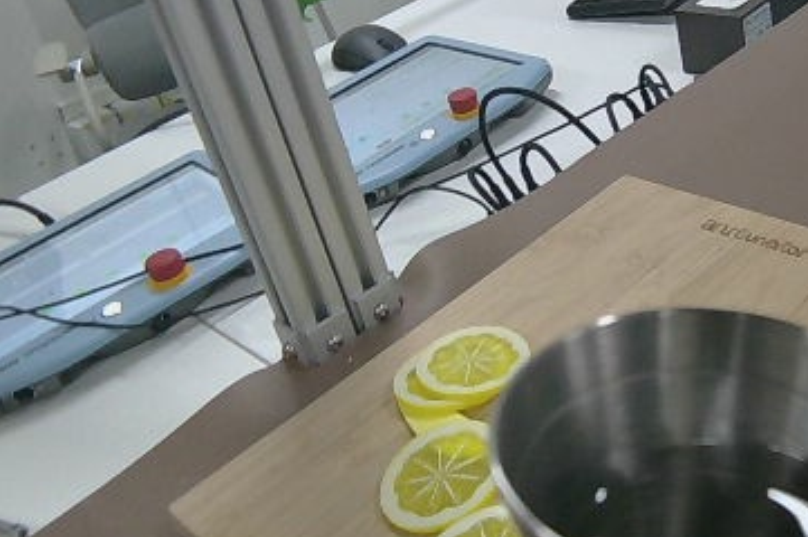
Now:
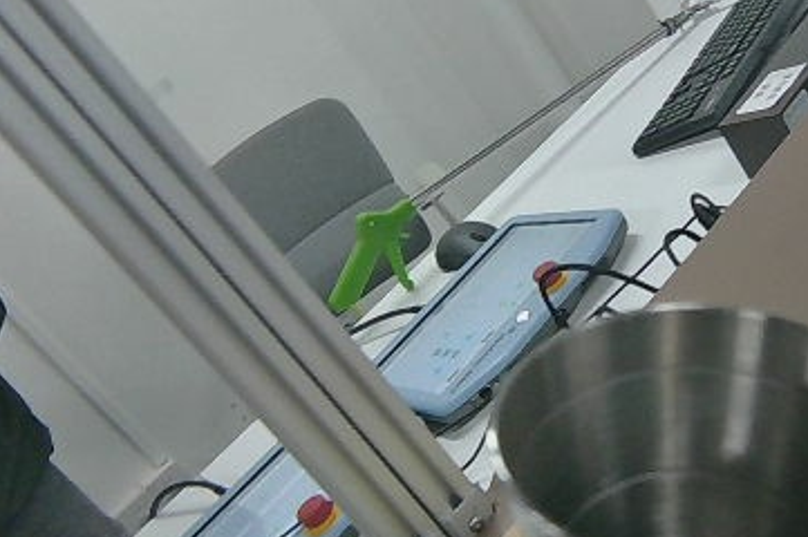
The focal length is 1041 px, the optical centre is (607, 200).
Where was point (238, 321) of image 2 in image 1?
[216, 26]
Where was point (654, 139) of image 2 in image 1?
[593, 6]
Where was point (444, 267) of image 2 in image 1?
[339, 64]
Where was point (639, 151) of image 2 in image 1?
[574, 12]
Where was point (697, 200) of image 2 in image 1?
[648, 71]
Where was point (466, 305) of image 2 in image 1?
[362, 108]
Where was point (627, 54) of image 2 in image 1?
out of view
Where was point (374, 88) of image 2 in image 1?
out of view
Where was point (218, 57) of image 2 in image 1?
out of view
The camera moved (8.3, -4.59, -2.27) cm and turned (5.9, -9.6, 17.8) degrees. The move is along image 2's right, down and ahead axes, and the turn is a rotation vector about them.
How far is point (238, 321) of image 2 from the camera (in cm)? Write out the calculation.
Same point in image 1: (216, 26)
Lens distortion: small
With the camera's turn undone = (216, 26) rotated by (-5.9, 9.6, -17.8) degrees = (388, 233)
Disparity in x = 388 − 238 = 150 px
Pixels from centre = 388 − 607 = -219 px
Depth = (focal length × move right − pixels from centre × move ahead) ÷ disparity = (1041 × 8.3 − (-219) × (-2.27)) ÷ 150 = (8640.3 − 497.13) ÷ 150 = 8143.17 ÷ 150 = 54.3 cm
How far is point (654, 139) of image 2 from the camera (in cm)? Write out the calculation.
Same point in image 1: (593, 6)
Lens distortion: small
With the camera's turn undone = (593, 6) rotated by (-5.9, 9.6, -17.8) degrees = (723, 99)
Disparity in x = 723 − 654 = 69 px
Pixels from centre = 723 − 607 = 116 px
Depth = (focal length × move right − pixels from centre × move ahead) ÷ disparity = (1041 × 8.3 − 116 × (-2.27)) ÷ 69 = (8640.3 − (-263.32)) ÷ 69 = 8903.62 ÷ 69 = 129.0 cm
